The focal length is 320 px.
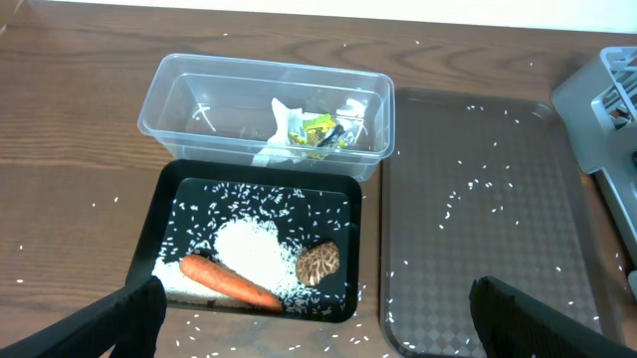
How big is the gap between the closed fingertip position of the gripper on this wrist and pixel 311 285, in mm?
334

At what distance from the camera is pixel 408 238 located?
446 mm

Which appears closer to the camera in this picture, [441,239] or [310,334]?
[310,334]

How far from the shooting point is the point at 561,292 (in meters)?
0.423

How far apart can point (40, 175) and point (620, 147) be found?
0.829 m

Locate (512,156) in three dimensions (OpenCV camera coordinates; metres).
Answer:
(0.301, -0.036, 0.506)

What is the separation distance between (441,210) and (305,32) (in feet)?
1.333

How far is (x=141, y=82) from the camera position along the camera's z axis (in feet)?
1.784

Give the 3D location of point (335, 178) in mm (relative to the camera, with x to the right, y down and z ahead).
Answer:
(21, -1, 449)

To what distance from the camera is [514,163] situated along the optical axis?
0.501 metres

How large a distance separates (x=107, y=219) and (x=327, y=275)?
12.27 inches

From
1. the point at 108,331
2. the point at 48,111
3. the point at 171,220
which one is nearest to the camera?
the point at 108,331

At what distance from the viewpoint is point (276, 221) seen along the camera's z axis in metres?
0.447

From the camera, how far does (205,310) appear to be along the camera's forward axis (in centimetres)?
38.5

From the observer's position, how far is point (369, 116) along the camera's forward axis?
19.66 inches

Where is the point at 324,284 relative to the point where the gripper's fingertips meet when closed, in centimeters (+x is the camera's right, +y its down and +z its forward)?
(0.6, 10.2, 32.0)

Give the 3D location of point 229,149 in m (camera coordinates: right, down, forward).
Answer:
(-0.116, -0.038, 0.408)

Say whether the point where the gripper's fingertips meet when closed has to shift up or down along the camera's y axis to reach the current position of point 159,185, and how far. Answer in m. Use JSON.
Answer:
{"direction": "up", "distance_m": 0.026}

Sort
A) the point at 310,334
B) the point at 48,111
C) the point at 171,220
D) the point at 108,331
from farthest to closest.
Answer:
the point at 48,111 → the point at 171,220 → the point at 310,334 → the point at 108,331

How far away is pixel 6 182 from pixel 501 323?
2.049 feet

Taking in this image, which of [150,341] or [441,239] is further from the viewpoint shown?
[441,239]

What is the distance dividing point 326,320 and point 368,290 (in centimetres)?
6.5

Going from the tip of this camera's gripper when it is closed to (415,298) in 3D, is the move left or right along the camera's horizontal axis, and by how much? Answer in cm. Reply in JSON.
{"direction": "right", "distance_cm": 12.2}

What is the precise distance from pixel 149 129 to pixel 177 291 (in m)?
0.204

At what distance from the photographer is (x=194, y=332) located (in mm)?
389

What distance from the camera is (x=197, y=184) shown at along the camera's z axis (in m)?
0.465

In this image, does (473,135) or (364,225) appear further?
(473,135)
